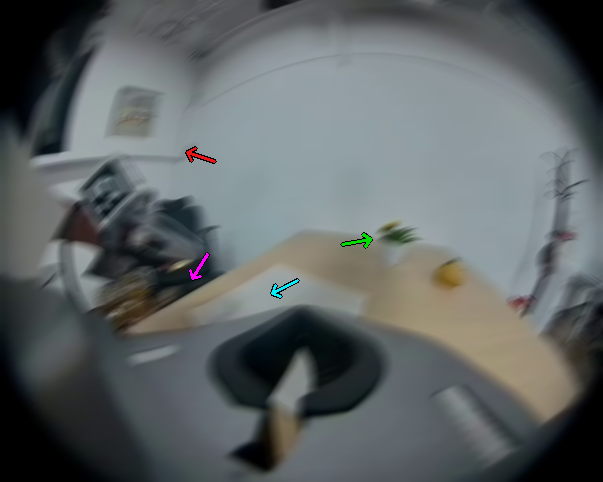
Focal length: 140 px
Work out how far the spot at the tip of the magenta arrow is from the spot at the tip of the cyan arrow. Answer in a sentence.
Going straight from the spot at the tip of the magenta arrow to the spot at the tip of the cyan arrow covers 35.7 in.
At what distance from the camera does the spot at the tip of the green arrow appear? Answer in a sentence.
The z-distance from the camera to the spot at the tip of the green arrow is 33.2 in.
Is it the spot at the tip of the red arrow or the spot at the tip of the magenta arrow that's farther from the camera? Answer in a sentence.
Looking at the spot at the tip of the red arrow and the spot at the tip of the magenta arrow, the one further back is the spot at the tip of the red arrow.
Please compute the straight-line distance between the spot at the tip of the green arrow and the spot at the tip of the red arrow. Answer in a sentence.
The vector from the spot at the tip of the green arrow to the spot at the tip of the red arrow has a length of 83.3 in.
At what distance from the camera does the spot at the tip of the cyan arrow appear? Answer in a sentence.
The estimated depth of the spot at the tip of the cyan arrow from the camera is 13.5 in.
